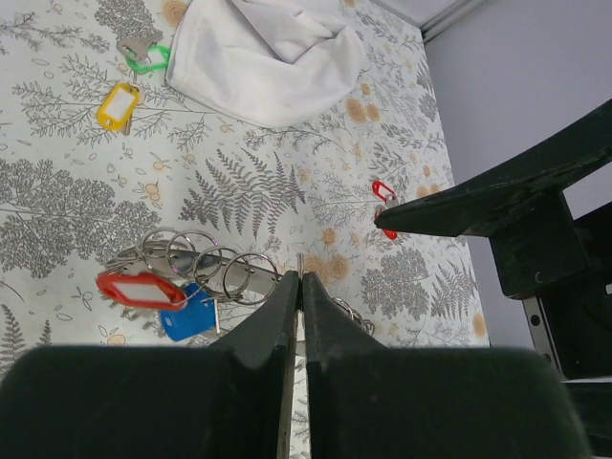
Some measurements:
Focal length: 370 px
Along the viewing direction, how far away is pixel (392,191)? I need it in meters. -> 0.558
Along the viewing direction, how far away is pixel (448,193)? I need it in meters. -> 0.184
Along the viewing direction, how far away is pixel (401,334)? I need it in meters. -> 0.500
